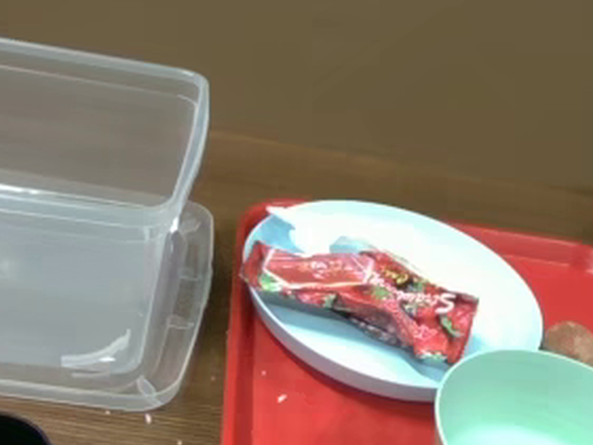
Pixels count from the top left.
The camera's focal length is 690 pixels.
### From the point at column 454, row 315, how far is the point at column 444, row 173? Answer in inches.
10.7

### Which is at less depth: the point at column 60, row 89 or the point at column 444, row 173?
point at column 60, row 89

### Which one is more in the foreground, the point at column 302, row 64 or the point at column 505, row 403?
point at column 505, row 403

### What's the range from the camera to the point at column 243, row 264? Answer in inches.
15.7

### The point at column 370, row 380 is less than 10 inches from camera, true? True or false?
false

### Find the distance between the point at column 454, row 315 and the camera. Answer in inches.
14.8

